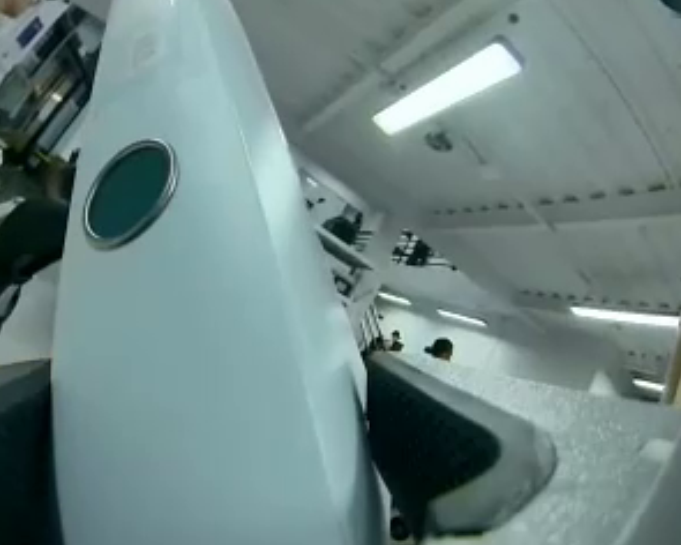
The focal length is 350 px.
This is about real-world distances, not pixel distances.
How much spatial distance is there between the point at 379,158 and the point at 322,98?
3.392ft

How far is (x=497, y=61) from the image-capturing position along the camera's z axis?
1577 mm

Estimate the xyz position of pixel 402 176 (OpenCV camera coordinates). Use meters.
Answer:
(0.760, -1.093, 4.103)

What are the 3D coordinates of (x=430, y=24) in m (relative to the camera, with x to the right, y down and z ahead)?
(0.607, -1.378, 1.746)

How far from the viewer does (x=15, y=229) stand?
2.629ft

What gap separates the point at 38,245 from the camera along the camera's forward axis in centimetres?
94.8

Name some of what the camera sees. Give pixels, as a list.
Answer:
- folder (213, 354)

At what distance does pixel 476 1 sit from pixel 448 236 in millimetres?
3441

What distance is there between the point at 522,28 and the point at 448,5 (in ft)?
1.475

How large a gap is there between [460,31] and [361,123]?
165.2 centimetres

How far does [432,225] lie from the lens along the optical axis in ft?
14.845

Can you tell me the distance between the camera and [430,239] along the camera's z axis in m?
4.725

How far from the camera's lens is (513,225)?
140.88 inches

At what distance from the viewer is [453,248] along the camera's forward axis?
4.836 meters

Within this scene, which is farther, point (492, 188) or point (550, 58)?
point (492, 188)

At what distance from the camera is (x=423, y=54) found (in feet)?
7.014
